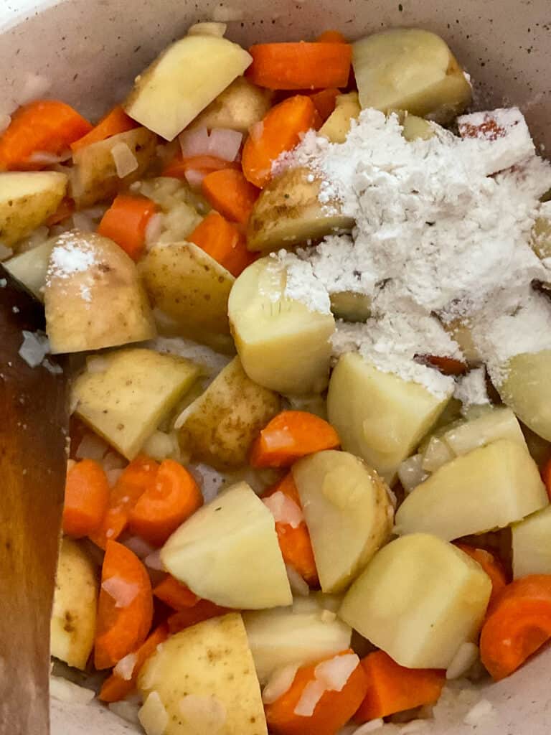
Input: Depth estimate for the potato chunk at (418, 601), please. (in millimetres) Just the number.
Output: 299
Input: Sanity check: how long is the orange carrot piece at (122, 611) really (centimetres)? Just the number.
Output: 3.0
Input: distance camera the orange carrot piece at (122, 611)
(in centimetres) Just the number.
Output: 30.5
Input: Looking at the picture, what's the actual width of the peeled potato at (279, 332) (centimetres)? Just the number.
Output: 2.7
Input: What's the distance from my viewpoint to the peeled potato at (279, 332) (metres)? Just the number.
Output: 0.313
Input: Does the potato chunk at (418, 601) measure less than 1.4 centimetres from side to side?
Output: no
